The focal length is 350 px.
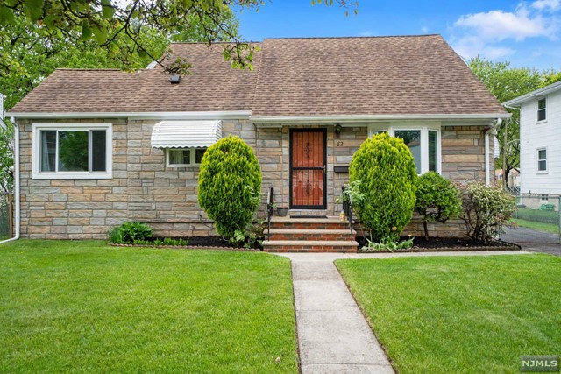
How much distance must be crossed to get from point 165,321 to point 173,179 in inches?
246

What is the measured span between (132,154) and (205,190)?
9.16 feet

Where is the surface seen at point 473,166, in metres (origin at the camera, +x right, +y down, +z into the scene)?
(5.04, -0.53, 9.08)

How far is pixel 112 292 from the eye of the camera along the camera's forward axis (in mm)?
4555

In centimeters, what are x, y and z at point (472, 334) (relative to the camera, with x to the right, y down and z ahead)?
(184, 141, 334)

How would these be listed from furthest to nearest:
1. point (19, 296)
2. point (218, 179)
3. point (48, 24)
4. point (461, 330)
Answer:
point (218, 179), point (19, 296), point (461, 330), point (48, 24)

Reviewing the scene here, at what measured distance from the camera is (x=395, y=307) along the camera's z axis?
398 cm

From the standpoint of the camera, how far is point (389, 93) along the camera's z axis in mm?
9703

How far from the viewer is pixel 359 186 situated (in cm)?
804

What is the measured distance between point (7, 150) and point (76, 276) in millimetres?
7954

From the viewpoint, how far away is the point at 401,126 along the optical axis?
9.03 metres

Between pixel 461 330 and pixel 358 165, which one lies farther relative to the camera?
pixel 358 165

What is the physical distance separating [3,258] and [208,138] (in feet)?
15.7

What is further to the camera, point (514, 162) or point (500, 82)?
point (514, 162)

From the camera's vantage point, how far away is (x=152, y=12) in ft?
12.4

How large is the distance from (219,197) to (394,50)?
8.20m

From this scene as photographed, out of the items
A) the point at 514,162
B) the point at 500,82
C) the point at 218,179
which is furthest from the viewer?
the point at 514,162

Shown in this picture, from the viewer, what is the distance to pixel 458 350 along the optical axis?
118 inches

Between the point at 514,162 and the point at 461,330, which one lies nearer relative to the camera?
the point at 461,330

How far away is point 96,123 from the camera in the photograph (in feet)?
30.8

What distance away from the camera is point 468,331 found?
340 cm

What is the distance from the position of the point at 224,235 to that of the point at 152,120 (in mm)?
3816

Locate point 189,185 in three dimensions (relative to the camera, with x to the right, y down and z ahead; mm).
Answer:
(-2445, -47, 9391)
